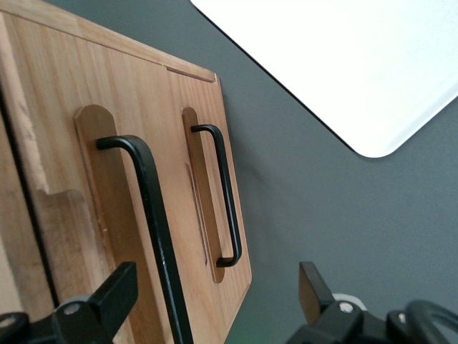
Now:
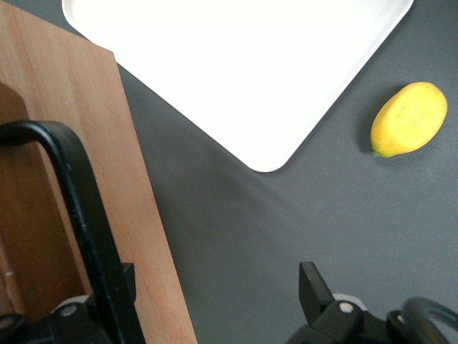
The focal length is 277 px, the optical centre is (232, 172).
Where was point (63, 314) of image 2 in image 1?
on the gripper
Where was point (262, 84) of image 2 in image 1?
[380, 73]
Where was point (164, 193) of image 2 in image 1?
[262, 167]
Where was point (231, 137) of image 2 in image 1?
[339, 121]
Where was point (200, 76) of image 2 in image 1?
[316, 59]
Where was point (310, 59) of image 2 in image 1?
[436, 51]
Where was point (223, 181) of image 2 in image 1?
[323, 162]
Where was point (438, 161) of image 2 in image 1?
out of view
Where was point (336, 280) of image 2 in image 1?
[423, 266]
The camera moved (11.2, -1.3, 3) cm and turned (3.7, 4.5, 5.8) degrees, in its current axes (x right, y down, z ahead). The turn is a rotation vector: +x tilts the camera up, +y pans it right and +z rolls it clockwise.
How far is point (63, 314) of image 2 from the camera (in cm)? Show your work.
Match in image 1: it moves with the camera, so can't triangulate
Depth ≈ 9.4 cm
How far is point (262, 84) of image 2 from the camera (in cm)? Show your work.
Match in image 1: (380, 73)
Lens distortion: small
Corrected for the turn = (380, 73) rotated by (-3.7, -4.5, -5.8) degrees = (341, 83)
Shift in x = 341 - 262 = 79 px
Pixels from centre = 341 - 232 = 109 px
Depth = (focal length · move right - pixels from centre · move ahead) / shift = (277 · 11.2 - 109 · 3) / 79 = (3102.4 - 327) / 79 = 2775.4 / 79 = 35.1 cm
